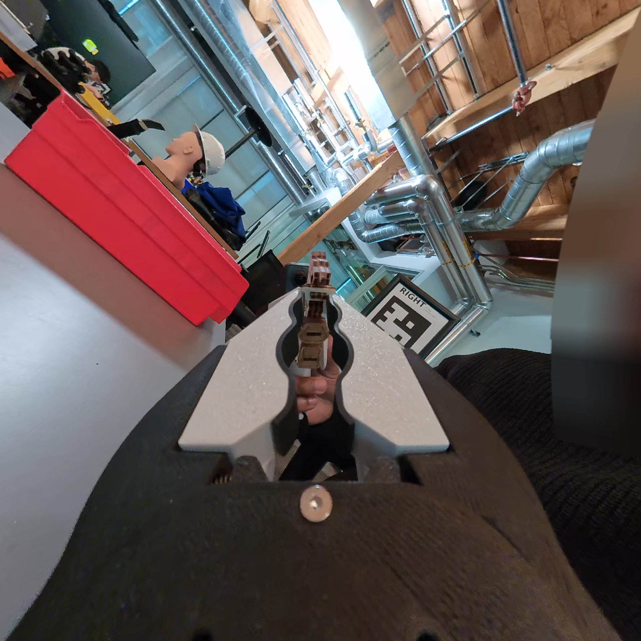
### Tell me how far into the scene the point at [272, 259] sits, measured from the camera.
Somewhere near 105.0 inches.

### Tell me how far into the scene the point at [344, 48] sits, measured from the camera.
Somewhere near 87.3 inches.

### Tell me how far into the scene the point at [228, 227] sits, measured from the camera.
Somewhere near 64.1 inches.

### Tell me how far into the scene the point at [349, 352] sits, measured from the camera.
Somewhere near 3.7 inches.

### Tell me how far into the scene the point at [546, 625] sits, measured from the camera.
Somewhere near 1.5 inches.

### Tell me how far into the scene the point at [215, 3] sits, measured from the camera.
Somewhere near 140.7 inches.

